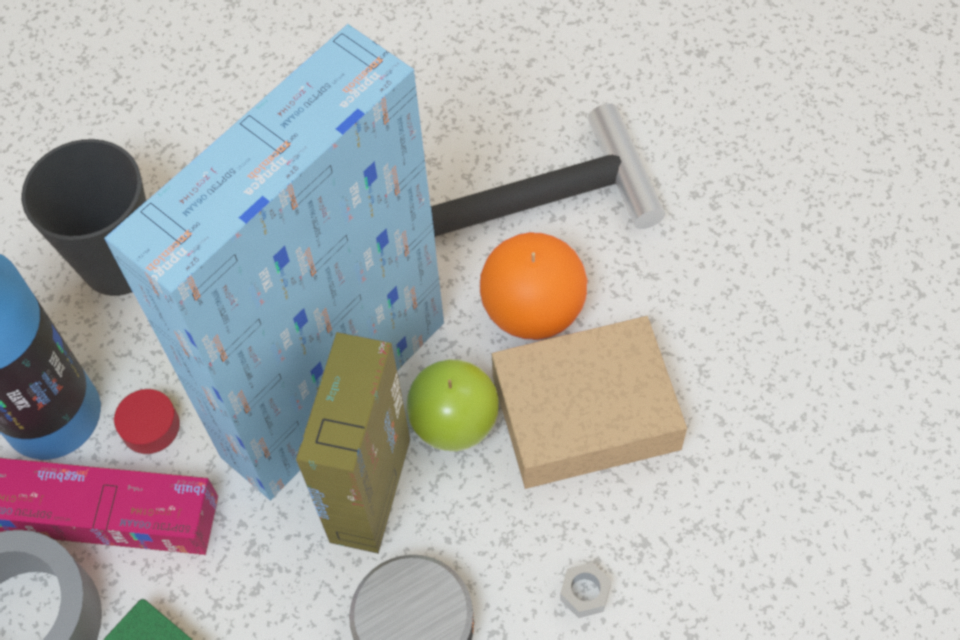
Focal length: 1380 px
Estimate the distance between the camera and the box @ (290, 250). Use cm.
Around 81.6cm
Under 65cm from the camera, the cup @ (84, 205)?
Nope
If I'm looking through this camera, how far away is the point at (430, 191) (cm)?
Around 114.4cm
